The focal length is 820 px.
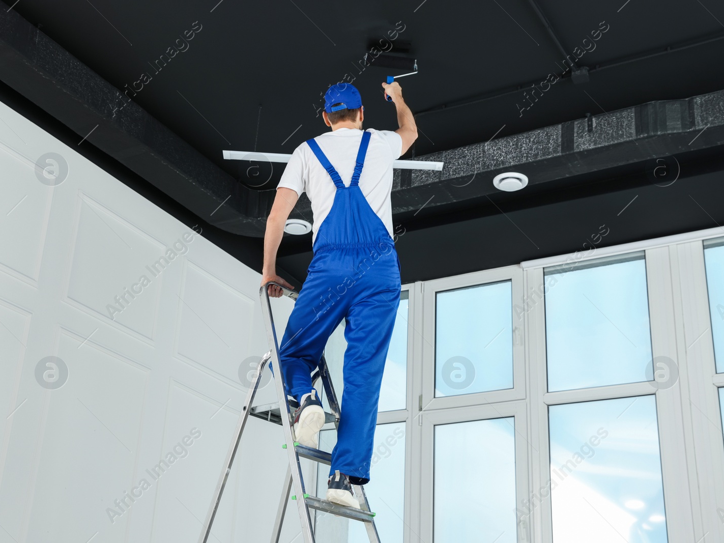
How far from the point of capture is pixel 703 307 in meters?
5.04

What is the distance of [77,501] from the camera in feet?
13.5

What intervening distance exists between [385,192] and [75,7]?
212 cm

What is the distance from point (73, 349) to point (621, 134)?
3.09 m

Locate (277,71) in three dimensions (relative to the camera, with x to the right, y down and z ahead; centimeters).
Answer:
(-45, -106, 431)

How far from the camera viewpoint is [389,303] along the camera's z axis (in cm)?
259

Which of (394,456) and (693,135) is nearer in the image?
(693,135)

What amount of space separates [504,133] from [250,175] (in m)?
1.63

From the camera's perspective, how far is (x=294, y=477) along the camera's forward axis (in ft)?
7.76

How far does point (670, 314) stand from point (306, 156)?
322cm

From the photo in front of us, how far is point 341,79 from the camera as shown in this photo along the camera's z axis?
432cm

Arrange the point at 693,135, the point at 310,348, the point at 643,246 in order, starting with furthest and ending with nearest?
the point at 643,246 > the point at 693,135 > the point at 310,348

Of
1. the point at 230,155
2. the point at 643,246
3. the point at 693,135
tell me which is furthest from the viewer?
the point at 643,246

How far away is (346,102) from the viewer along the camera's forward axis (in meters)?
2.86

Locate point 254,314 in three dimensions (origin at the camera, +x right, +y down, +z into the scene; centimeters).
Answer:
(-76, 30, 575)

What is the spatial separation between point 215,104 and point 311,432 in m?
2.66

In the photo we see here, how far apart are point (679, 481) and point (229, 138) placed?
3.31 meters

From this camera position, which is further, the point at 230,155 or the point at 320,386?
the point at 320,386

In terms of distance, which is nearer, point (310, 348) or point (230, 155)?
point (310, 348)

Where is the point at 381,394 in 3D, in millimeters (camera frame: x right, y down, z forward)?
(143, 887, 5884)

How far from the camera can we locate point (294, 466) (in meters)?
2.38

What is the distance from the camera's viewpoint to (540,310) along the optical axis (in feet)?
18.2

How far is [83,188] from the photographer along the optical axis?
450 centimetres
